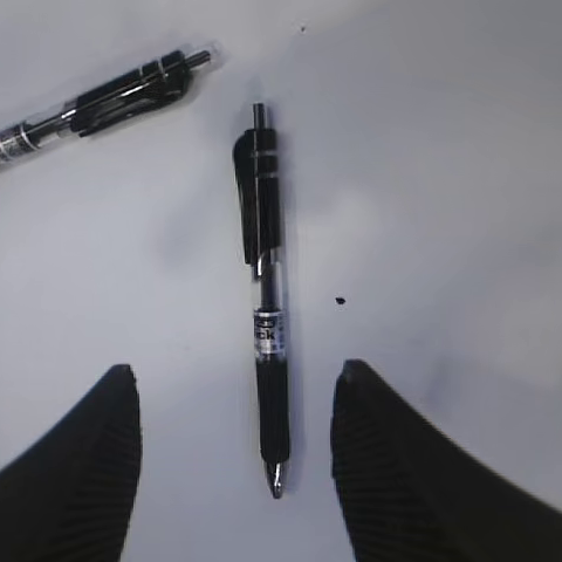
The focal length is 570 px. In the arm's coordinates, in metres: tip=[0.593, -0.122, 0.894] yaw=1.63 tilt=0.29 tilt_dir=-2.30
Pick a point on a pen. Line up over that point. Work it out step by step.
Pen: pixel (148, 88)
Where the gripper would land: (277, 274)
Offset right in the image: about -0.048 m
Offset up in the image: about 0.065 m
Image right, in the arm's axes = (cos(yaw), sin(yaw)) = (cos(1.63), sin(1.63)) = (-0.059, 0.998)
Image up, in the arm's axes = (-sin(yaw), cos(yaw)) = (-0.998, -0.059)
Move = offset right * image right + offset up * image up = -0.048 * (-0.059, 0.998) + 0.065 * (-0.998, -0.059) = (-0.062, -0.052) m
Target = tip + move = (0.593, -0.122) + (-0.062, -0.052) = (0.531, -0.174) m
Distance to move = sqrt((-0.062)^2 + (-0.052)^2) = 0.081 m
Lined up already (within 0.02 m)? 0.081 >= 0.02, so no
